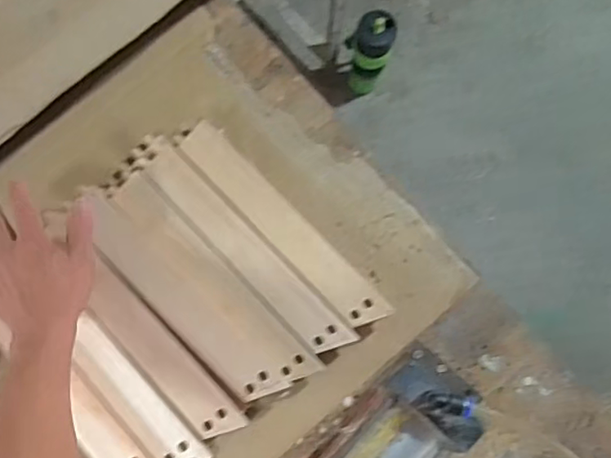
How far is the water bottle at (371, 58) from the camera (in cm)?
132.5
